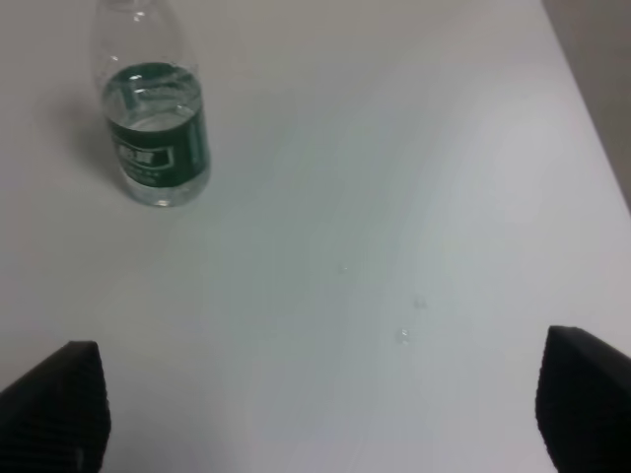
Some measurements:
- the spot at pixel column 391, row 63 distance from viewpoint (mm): 528
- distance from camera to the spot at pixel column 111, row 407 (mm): 331
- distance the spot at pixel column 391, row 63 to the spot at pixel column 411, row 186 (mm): 143
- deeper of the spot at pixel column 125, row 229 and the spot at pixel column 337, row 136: spot at pixel column 337, row 136
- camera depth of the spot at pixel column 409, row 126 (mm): 481
